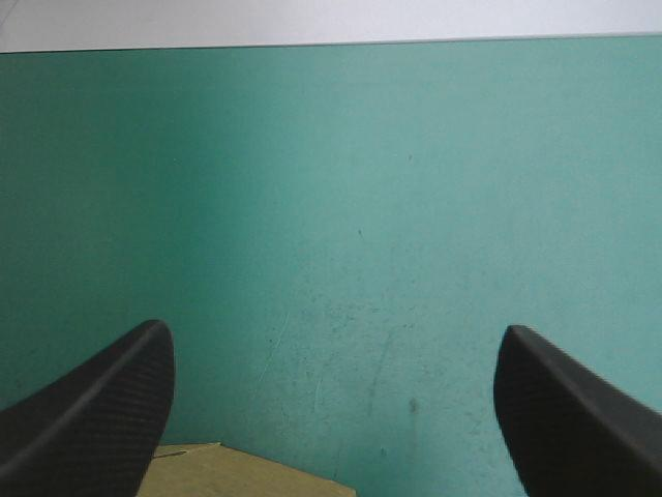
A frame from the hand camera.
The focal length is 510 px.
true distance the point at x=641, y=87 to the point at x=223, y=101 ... 40 centimeters
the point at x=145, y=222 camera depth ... 46 centimeters
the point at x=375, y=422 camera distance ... 38 centimeters
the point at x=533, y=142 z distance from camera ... 47 centimeters
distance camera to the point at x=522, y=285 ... 41 centimeters
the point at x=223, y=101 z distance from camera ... 52 centimeters
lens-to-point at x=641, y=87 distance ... 48 centimeters
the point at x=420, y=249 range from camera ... 43 centimeters
